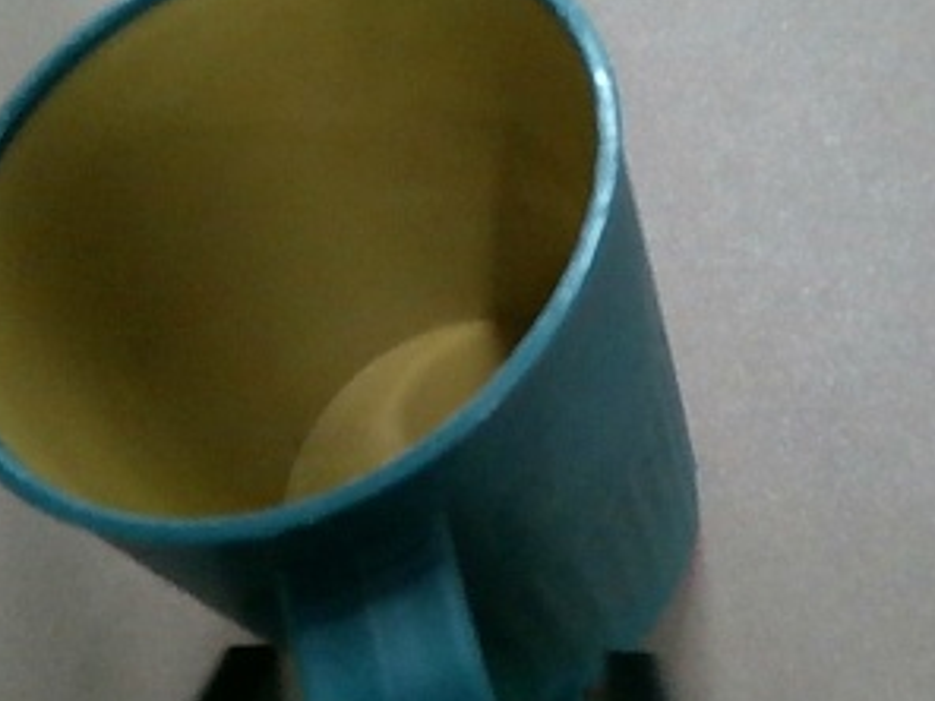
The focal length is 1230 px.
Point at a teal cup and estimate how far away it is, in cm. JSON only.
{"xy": [292, 307], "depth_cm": 20.6}
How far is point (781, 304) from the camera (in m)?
0.222
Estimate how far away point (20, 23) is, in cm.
31.7
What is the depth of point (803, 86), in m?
0.246
